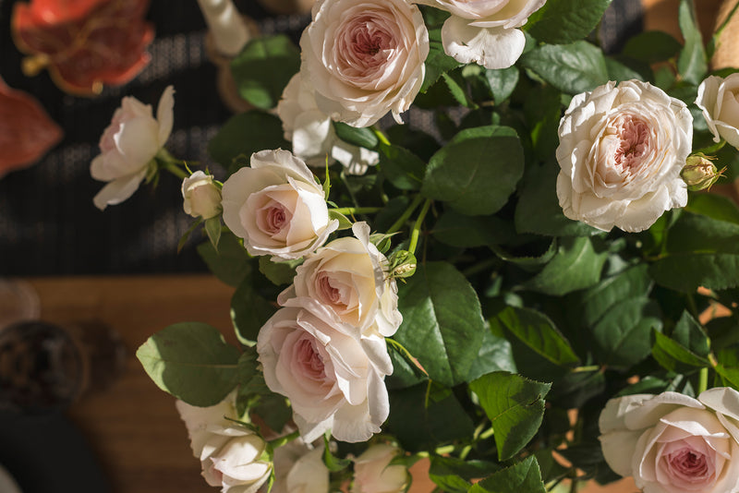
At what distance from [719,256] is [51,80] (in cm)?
70

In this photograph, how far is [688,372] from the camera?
0.31 metres

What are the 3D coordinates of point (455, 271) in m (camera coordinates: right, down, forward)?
(0.05, 0.01, 0.31)

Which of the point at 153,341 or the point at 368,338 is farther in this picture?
the point at 153,341

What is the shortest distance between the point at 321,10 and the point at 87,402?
1.83 ft

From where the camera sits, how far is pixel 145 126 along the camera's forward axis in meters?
0.33

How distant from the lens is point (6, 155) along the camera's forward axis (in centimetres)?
67

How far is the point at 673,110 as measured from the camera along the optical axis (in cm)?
25

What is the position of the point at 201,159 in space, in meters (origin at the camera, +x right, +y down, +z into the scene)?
(-0.19, -0.10, 0.64)

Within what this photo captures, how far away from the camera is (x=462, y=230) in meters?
0.31

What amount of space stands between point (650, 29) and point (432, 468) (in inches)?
19.9

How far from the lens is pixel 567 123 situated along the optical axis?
0.25 meters

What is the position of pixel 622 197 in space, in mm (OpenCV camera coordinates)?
(106, -21, 242)

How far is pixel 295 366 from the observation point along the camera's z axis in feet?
0.82

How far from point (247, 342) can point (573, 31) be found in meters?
0.25

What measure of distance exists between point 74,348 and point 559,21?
0.55m

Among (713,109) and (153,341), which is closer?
(713,109)

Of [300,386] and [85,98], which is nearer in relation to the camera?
[300,386]

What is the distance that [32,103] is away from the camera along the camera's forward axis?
2.17 feet

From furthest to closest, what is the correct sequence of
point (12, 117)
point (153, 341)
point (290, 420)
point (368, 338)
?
point (12, 117)
point (290, 420)
point (153, 341)
point (368, 338)

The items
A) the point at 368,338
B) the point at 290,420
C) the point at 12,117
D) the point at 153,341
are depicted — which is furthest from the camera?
the point at 12,117

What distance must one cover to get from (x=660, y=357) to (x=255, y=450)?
22 cm

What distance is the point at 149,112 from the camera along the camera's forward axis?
0.34 metres
